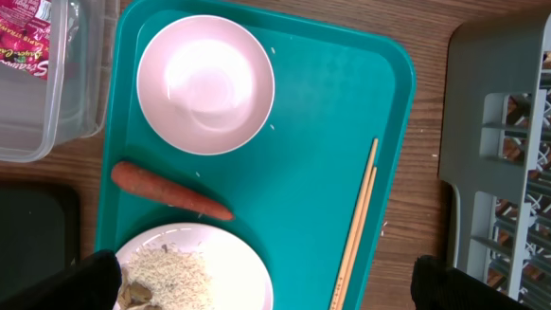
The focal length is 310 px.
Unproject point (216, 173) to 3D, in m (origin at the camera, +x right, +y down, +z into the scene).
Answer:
(-0.064, 0.020, 0.330)

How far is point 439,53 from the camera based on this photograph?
341 millimetres

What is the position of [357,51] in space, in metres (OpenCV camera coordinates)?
(0.086, -0.108, 0.326)

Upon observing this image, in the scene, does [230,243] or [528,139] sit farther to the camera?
[230,243]

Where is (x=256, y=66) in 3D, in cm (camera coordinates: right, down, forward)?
(-1.9, -8.3, 29.2)

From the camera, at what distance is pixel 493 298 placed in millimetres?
67

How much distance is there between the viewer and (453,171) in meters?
0.336

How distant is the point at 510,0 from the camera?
1.119ft

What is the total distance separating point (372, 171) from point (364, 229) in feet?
0.229

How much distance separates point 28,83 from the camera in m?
0.291

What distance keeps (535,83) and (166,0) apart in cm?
31.7

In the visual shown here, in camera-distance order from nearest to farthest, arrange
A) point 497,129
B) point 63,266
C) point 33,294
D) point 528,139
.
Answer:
point 33,294 → point 528,139 → point 497,129 → point 63,266

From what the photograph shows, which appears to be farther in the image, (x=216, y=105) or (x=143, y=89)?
(x=216, y=105)

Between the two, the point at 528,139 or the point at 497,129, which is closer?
the point at 528,139

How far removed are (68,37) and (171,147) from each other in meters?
0.131

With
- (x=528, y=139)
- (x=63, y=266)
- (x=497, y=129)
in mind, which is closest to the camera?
(x=528, y=139)

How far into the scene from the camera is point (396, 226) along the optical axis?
37.2 centimetres

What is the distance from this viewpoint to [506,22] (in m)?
0.274

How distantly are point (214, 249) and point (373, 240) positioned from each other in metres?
0.181

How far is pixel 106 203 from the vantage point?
0.312 metres

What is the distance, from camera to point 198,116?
0.313 metres

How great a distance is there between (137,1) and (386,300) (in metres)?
0.434

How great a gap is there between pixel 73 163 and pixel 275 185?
214mm
